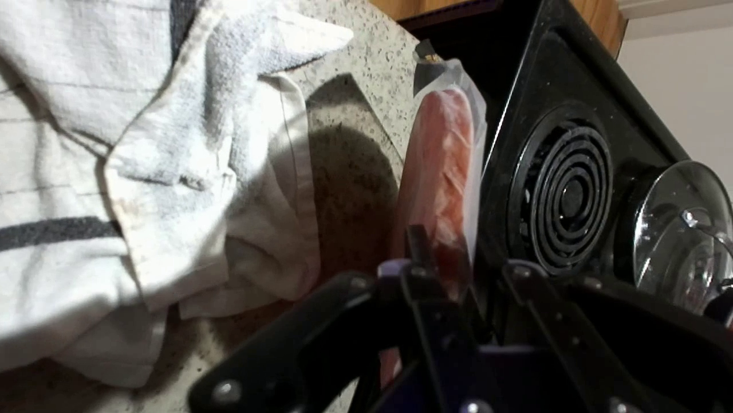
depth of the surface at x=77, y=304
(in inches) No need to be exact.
8 inches
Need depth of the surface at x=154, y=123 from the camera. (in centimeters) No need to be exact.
21 centimeters
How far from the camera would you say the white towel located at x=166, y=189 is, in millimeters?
229 millimeters
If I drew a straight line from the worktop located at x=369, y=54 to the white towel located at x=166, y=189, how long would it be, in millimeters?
176 millimeters
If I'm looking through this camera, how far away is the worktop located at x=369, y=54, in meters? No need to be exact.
0.32 meters
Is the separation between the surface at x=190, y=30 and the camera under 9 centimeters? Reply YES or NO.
NO
